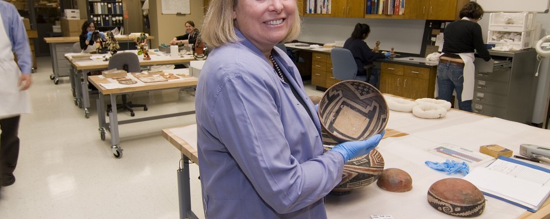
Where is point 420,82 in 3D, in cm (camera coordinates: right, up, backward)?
(191, 35, -519)

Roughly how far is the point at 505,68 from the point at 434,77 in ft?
3.10

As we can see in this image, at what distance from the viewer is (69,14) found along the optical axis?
926cm

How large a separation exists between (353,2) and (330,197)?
5256 mm

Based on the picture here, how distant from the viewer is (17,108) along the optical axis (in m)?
2.70

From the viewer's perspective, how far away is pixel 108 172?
11.2ft

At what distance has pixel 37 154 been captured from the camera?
3.81 metres

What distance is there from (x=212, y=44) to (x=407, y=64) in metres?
4.71

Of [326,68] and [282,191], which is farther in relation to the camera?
[326,68]

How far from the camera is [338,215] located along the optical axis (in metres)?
1.37

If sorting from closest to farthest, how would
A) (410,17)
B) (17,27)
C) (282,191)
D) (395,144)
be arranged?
1. (282,191)
2. (395,144)
3. (17,27)
4. (410,17)

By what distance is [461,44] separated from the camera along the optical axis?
13.7 feet

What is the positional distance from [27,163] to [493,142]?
371cm

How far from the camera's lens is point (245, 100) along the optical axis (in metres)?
0.87

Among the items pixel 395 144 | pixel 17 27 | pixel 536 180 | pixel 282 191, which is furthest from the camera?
pixel 17 27

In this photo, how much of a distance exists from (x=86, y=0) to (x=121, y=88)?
740 cm

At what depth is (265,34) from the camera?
1.02m

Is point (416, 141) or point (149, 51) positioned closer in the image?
point (416, 141)

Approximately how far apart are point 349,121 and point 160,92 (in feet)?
17.5

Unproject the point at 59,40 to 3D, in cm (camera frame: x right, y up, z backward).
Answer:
(-403, 130, -737)

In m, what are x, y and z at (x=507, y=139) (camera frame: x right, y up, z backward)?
(1.24, -0.16, -2.12)

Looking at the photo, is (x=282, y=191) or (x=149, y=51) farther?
(x=149, y=51)

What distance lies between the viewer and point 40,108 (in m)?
5.51
